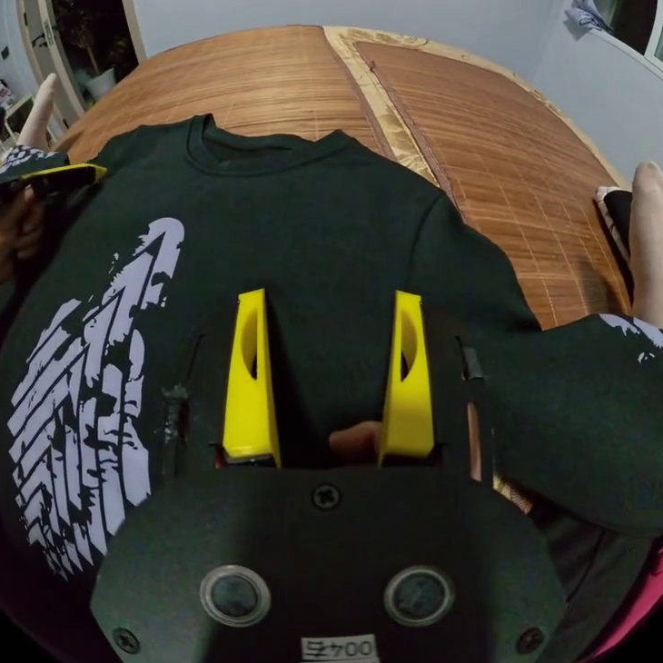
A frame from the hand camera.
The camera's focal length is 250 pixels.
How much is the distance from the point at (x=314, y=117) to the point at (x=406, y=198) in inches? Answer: 8.4
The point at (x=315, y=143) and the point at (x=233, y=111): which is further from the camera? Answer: point at (x=233, y=111)
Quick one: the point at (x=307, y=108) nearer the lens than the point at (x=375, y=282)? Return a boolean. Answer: False
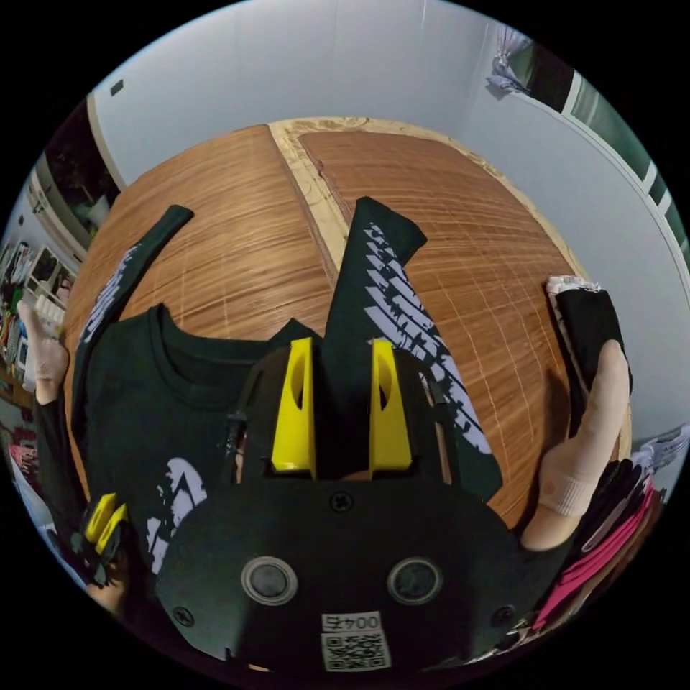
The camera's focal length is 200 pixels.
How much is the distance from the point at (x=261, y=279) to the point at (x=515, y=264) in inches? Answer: 18.8
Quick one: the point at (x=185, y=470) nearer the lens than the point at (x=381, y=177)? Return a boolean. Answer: True
